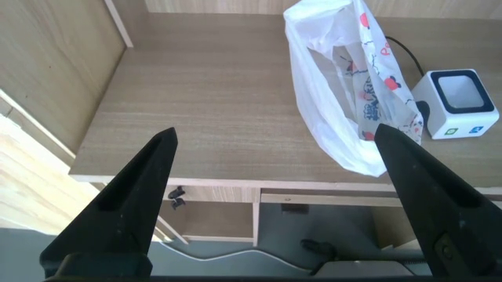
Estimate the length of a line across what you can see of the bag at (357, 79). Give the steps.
Real size ≈ 19.8 cm
Edges: (298, 107), (396, 62)
Size in the image = √((396 - 298)² + (107 - 62)²) = 108 px
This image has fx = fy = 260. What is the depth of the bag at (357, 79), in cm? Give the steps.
Depth = focal length × real size / size in the image = 260 × 19.8 / 108 = 47.7 cm
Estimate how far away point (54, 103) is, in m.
0.404
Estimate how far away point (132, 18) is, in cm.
57.7
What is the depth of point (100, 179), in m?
0.421
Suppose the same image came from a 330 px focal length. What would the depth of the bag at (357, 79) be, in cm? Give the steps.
Depth = focal length × real size / size in the image = 330 × 19.8 / 108 = 60.5 cm
